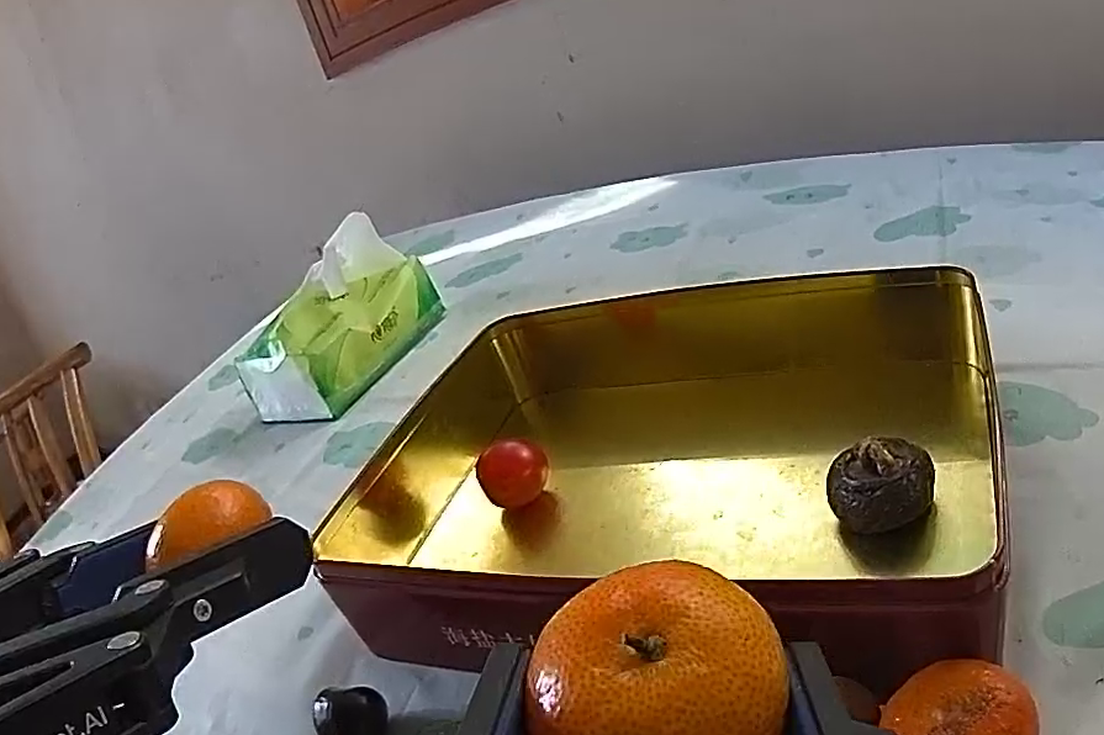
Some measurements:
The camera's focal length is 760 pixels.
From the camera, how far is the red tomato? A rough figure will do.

The camera is 31cm from the red tomato.

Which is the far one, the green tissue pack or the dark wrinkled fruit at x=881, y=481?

Farther: the green tissue pack

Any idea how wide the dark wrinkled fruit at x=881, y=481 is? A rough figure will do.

Close to 4cm.

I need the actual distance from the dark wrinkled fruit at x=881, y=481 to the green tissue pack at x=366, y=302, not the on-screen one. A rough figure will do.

Straight line: 38cm.

